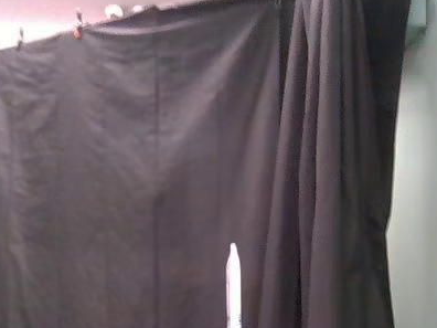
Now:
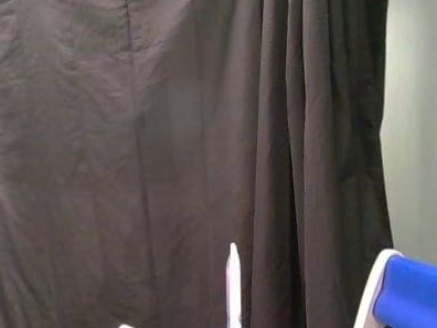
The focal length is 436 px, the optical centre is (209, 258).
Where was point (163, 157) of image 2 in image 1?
[178, 234]
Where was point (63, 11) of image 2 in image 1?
[99, 95]
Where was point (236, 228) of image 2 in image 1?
[243, 309]
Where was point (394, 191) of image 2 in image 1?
[400, 284]
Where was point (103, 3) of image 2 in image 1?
[136, 91]
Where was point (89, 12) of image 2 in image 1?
[123, 98]
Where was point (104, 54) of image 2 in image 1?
[132, 135]
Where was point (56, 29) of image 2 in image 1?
[91, 109]
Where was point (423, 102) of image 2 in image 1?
[429, 204]
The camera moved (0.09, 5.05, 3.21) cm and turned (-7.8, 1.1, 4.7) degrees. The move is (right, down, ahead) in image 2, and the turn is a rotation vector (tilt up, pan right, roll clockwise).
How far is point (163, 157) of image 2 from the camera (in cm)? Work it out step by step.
Match in image 1: (178, 234)
Lens distortion: small
Without the rotation = (178, 234) rotated by (7.8, -1.1, -4.7) degrees = (165, 177)
Disparity in y = 177 - 157 = 20 px
Pixels from centre = 177 - 258 = -81 px
Depth = (focal length × move down - pixels from centre × move ahead) / disparity = (436 × 5.05 - (-81) × 3.21) / 20 = (2201.8 - (-260.01)) / 20 = 2461.81 / 20 = 123.1 cm
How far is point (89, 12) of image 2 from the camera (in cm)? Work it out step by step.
Match in image 1: (123, 98)
Lens distortion: small
Without the rotation = (123, 98) rotated by (7.8, -1.1, -4.7) degrees = (92, 35)
Disparity in y = 35 - 12 = 23 px
Pixels from centre = 35 - 258 = -223 px
Depth = (focal length × move down - pixels from centre × move ahead) / disparity = (436 × 5.05 - (-223) × 3.21) / 23 = (2201.8 - (-715.83)) / 23 = 2917.63 / 23 = 126.9 cm
